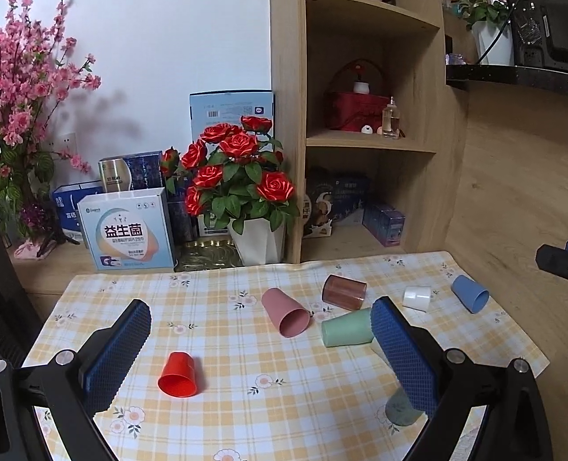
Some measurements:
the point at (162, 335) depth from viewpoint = 517 mm
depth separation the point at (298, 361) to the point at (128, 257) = 261 mm
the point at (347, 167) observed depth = 1053 mm
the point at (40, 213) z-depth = 757 mm
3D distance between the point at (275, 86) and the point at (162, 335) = 790 mm
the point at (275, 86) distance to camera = 805 mm
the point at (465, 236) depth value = 757 mm
